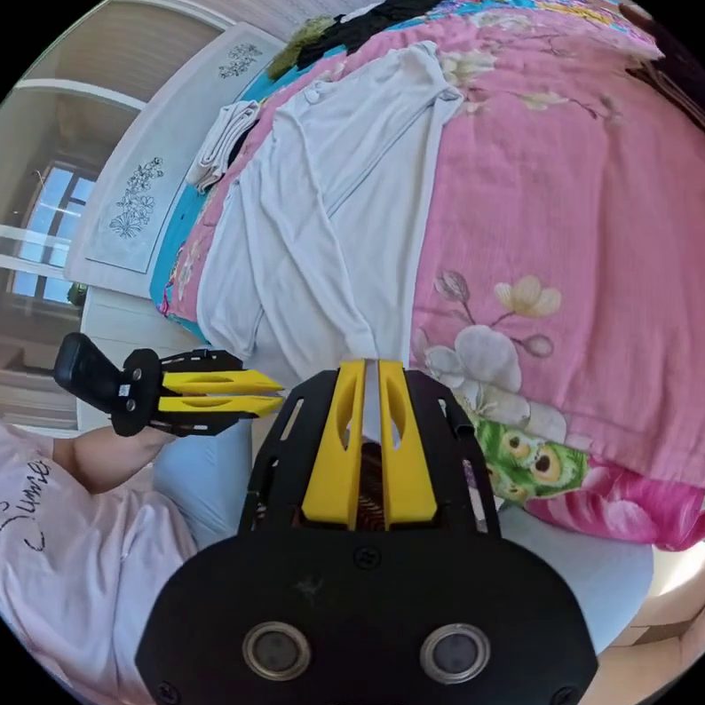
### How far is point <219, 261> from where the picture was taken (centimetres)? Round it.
The camera is 40 cm from point <219, 261>.

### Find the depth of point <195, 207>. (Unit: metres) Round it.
The camera is 0.72 m from point <195, 207>.

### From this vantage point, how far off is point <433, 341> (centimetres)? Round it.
I'd say 17 cm.

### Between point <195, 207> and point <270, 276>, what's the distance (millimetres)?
About 775 mm, straight-line.

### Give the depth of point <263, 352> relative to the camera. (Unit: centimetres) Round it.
Estimated at 29 cm.

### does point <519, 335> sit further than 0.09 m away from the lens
yep

